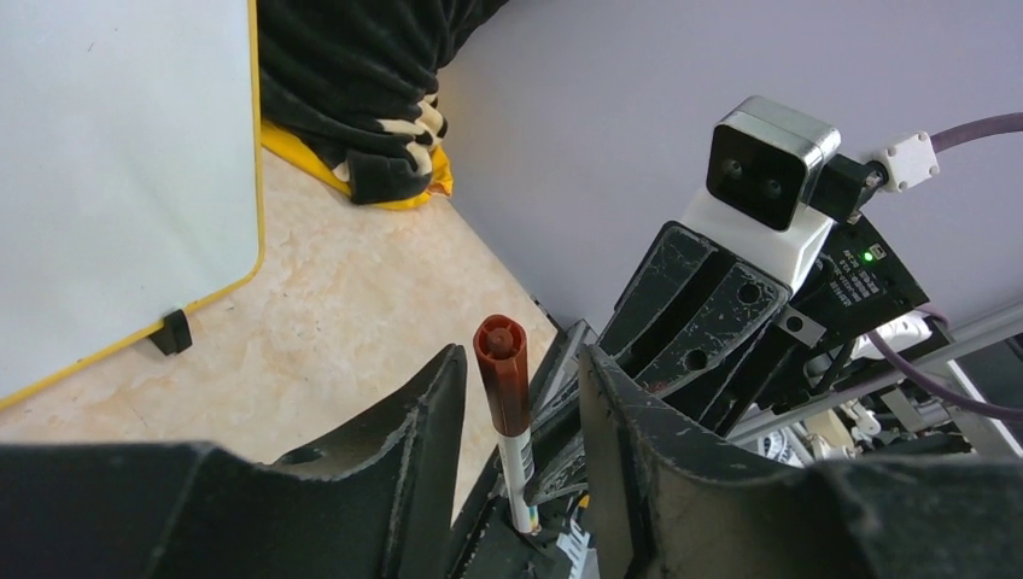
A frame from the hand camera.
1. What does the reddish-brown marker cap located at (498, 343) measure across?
0.4 inches.
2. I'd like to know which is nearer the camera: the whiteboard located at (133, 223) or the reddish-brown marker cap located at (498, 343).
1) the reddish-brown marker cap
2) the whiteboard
1)
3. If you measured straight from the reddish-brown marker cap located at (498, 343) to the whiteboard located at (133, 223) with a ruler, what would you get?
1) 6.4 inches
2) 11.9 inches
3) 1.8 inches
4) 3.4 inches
2)
